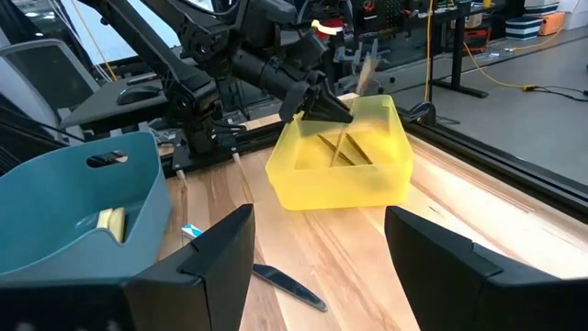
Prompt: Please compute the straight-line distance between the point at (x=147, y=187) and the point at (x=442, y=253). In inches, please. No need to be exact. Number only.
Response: 19

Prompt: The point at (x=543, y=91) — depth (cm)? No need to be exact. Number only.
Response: 268

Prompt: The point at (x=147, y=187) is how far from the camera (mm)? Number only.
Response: 470

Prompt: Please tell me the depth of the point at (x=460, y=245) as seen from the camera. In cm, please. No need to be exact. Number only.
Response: 7

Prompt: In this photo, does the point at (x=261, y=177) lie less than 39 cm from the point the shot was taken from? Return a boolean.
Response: false

